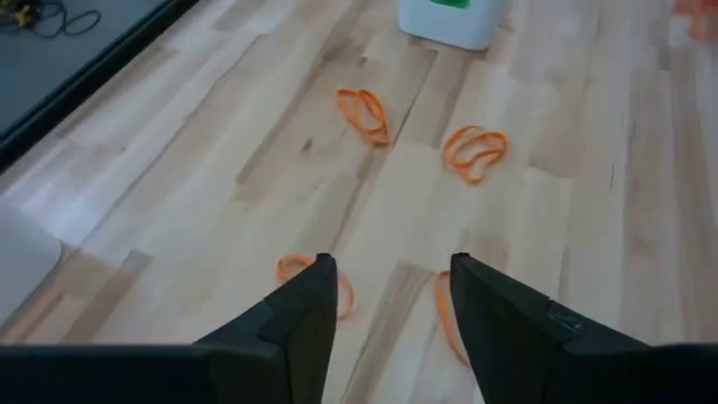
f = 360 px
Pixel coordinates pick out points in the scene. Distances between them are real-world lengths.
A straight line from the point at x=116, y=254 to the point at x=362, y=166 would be 238 millimeters long.
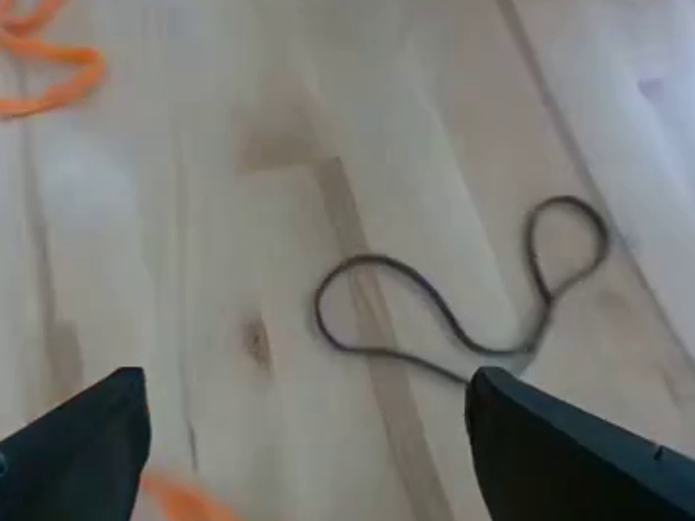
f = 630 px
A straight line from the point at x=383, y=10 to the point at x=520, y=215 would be 111 millimeters long.
